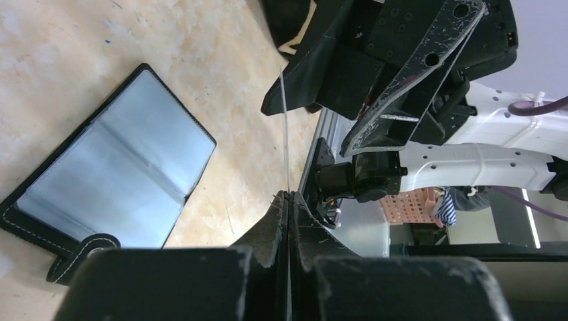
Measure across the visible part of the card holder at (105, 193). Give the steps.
Physical span ≈ 15.2 cm
Opposite edges: (53, 252), (191, 115)
Span in the image = √((191 − 53)² + (252 − 115)²) = 194 px
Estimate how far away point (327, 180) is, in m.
0.503
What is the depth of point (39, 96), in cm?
18.0
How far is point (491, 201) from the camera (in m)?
1.014
